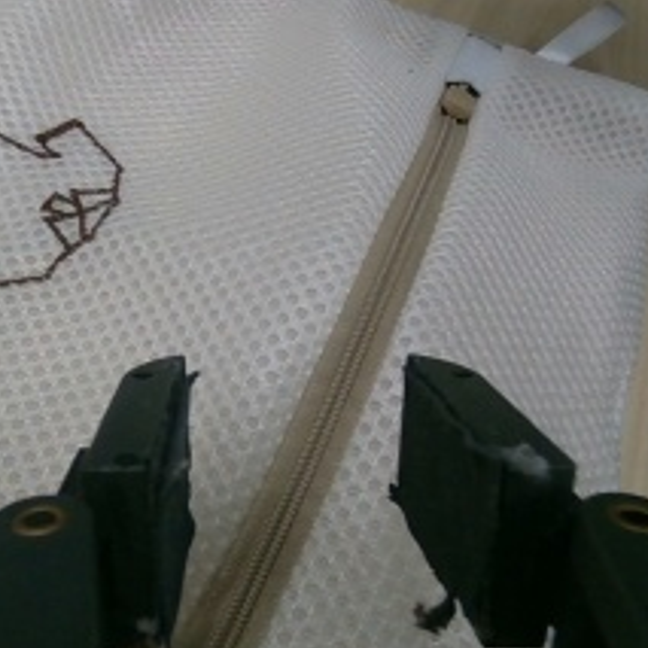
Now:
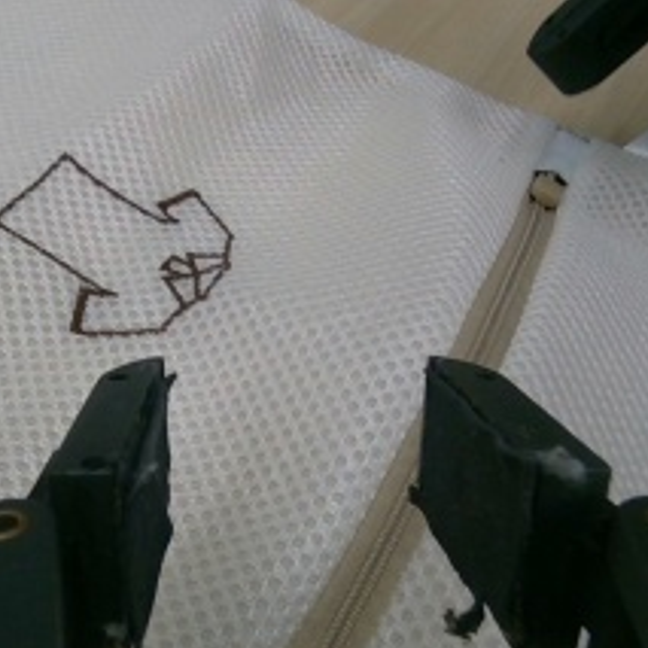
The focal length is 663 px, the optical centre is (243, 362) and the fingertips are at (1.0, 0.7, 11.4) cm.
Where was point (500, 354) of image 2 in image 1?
[409, 278]
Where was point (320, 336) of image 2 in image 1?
[218, 271]
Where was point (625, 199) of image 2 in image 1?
[538, 108]
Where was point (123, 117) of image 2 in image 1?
out of view
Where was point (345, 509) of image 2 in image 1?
[249, 456]
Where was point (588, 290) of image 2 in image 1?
[501, 205]
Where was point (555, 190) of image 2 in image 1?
[468, 102]
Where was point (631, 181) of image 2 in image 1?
[544, 88]
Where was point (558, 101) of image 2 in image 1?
[469, 7]
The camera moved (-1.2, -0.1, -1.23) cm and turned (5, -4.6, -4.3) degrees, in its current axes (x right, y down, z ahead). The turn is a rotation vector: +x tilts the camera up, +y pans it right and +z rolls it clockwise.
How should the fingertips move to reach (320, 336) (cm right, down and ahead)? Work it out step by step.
Same point in image 1: (218, 271)
Lens distortion: small
Without the rotation = (218, 271) rotated by (-5, 4.6, 4.3) degrees = (276, 330)
Parallax in x = 276 - 320 = -44 px
Pixels from centre = 276 - 243 = 33 px
Depth = (focal length * move right - pixels from centre * move ahead) / parallax = (663 * (-1.2) - 33 * (-1.23)) / (-44) = (-795.6 - (-40.59)) / (-44) = -755.01 / (-44) = 17.2 cm
Right of the camera = (x - centre x) * depth / focal length = (320 - 243) * 17.2 / 663 = 2.0 cm
Down from the camera = (y - centre y) * depth / focal length = (336 - 362) * 17.2 / 663 = -0.7 cm
Offset = (right, down, depth) - fingertips = (2.0, -0.7, 17.2) - (1.0, 0.7, 11.4) = (1.0, -1.4, 5.8) cm
Is that point where the fingertips would close? no
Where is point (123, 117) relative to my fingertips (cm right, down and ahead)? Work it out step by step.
Same point in image 1: out of view, so can't triangulate
Depth ~ 21.6 cm
Right of the camera = (x - centre x) * depth / focal length = (123 - 243) * 21.6 / 663 = -3.9 cm
Down from the camera = (y - centre y) * depth / focal length = (117 - 362) * 21.6 / 663 = -8.0 cm
Offset = (right, down, depth) - fingertips = (-3.9, -8.0, 21.6) - (1.0, 0.7, 11.4) = (-4.9, -8.7, 10.2) cm
Is that point where the fingertips would close? no
